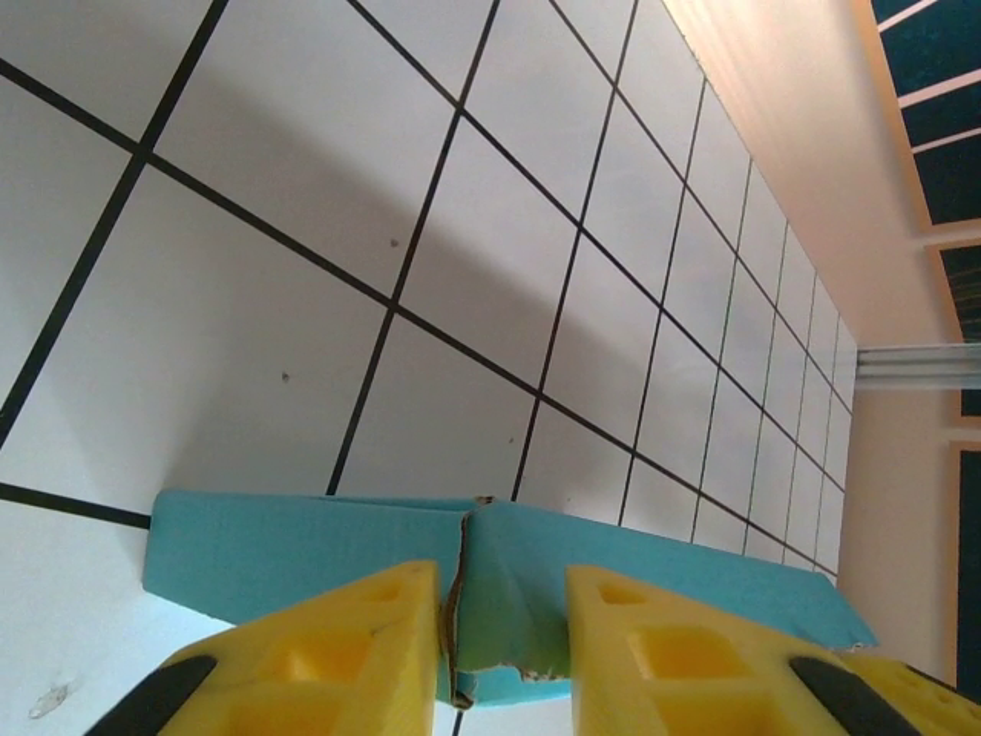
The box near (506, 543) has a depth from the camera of 10.0 cm.
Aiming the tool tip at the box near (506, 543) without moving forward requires 0.2 cm to the right and 0.2 cm up.
